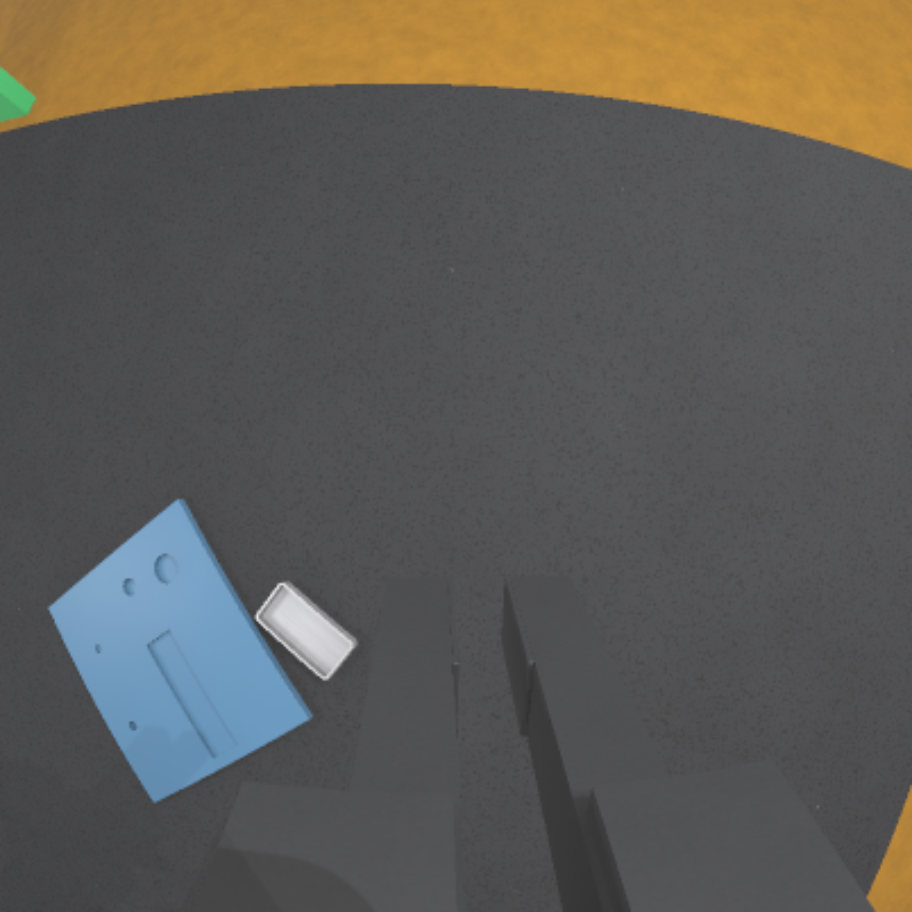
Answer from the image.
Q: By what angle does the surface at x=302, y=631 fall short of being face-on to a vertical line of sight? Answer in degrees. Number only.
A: 1
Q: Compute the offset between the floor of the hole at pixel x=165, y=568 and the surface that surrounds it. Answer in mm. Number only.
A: 5
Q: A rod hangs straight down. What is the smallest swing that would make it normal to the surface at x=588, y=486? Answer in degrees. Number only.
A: 0
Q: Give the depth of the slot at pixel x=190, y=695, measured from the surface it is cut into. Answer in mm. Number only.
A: 4
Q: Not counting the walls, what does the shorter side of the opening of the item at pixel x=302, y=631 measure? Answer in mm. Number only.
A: 30
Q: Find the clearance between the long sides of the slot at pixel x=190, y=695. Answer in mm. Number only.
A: 27
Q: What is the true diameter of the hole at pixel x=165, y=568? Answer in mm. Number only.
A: 22
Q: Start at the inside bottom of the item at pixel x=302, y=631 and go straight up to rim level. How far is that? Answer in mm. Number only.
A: 8
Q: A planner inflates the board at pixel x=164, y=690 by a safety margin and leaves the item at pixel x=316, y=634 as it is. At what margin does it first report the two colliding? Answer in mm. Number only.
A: 8
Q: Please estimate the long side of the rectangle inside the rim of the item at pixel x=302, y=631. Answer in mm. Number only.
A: 62
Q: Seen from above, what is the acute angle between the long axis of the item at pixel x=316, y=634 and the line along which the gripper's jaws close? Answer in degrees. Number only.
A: 37
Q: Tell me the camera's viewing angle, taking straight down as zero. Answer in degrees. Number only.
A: 10
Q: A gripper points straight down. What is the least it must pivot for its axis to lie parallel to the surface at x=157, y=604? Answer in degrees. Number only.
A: 90
